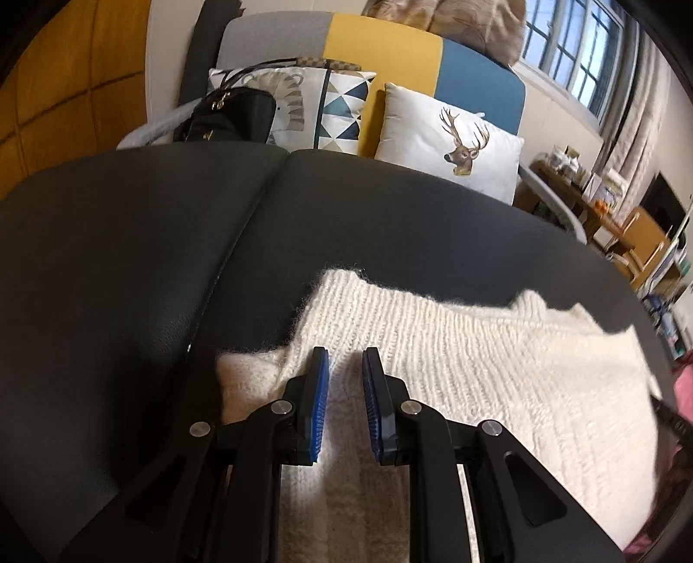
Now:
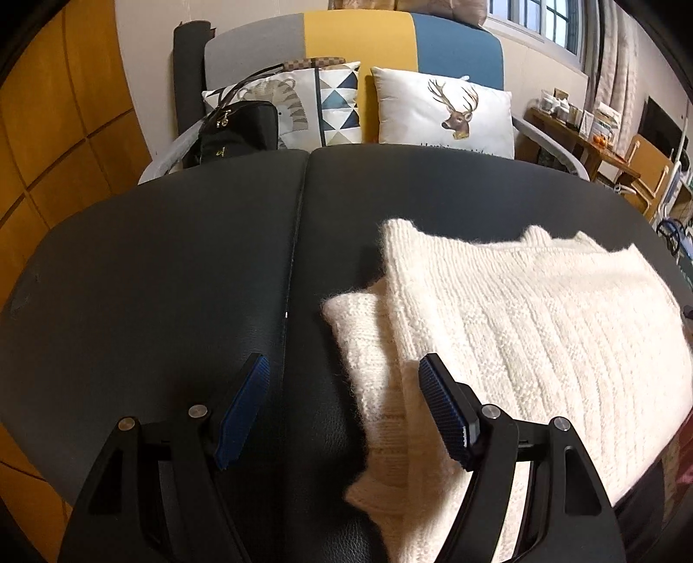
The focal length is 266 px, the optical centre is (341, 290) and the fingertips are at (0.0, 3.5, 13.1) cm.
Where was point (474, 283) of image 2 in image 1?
[429, 373]
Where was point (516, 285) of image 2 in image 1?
[494, 378]
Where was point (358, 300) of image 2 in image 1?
[261, 369]
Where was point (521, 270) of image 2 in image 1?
[505, 355]
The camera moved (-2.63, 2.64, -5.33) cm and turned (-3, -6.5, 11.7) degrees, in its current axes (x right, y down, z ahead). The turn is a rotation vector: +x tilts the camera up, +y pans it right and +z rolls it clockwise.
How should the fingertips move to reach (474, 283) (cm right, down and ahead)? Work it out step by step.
Same point in image 1: (429, 373)
Lens distortion: too large to triangulate
Depth by eye ≈ 16.8 cm
Right of the camera ≈ 9.2 cm
Down from the camera ≈ -0.5 cm
From the fingertips = (right, down, depth) - fingertips = (9.2, -0.5, 16.8) - (0.0, 3.5, 13.1) = (9.2, -4.0, 3.7) cm
Between the fingers? no
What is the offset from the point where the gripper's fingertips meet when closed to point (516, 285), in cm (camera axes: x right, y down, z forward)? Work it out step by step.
Same point in image 1: (494, 378)
Lens distortion: too large to triangulate
Depth by eye ≈ 16.4 cm
Right of the camera ≈ 12.7 cm
Down from the camera ≈ -0.4 cm
From the fingertips = (right, down, depth) - fingertips = (12.7, -0.4, 16.4) - (0.0, 3.5, 13.1) = (12.7, -3.9, 3.3) cm
Between the fingers? no
